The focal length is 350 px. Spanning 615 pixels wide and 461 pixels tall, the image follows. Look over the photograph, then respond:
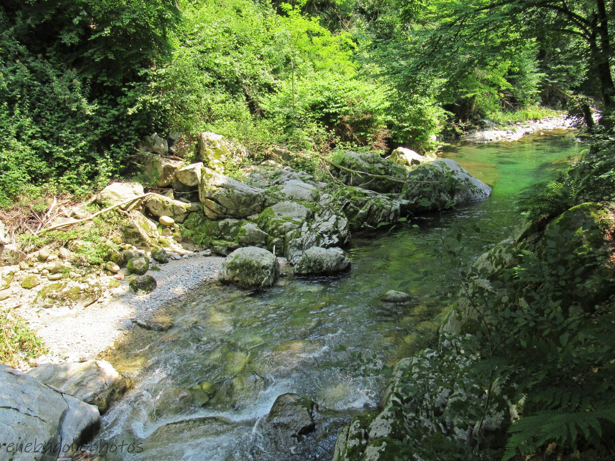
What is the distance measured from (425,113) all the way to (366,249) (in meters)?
9.72

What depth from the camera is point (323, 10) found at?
2239 centimetres

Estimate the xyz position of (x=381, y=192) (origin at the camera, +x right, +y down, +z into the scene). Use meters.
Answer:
(2.38, -1.21, 11.05)

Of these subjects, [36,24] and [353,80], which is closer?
[36,24]

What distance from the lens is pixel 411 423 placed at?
9.48 ft

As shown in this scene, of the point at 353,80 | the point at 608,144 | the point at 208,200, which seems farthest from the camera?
the point at 353,80

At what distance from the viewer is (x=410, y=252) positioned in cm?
802

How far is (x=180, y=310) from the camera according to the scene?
634 cm

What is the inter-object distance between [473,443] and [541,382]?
4.34 ft

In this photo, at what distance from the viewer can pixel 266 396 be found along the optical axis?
14.1 ft

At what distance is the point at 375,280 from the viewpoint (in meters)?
6.99

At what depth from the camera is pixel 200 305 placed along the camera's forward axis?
649 centimetres

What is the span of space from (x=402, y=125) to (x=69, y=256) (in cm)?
1368

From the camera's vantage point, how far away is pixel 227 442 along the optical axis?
3675mm

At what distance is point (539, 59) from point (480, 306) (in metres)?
32.5

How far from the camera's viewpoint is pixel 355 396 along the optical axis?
4143 millimetres

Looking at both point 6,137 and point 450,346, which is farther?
point 6,137

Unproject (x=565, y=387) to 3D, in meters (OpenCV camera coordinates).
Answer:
(1.17, 0.71, 1.54)

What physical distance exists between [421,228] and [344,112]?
21.5ft

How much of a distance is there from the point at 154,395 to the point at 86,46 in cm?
1055

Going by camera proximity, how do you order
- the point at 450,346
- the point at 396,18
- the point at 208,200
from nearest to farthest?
the point at 450,346
the point at 396,18
the point at 208,200

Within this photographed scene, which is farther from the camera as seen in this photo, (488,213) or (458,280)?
(488,213)

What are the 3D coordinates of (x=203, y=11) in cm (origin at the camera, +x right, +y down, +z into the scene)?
(-404, -850, 1347)
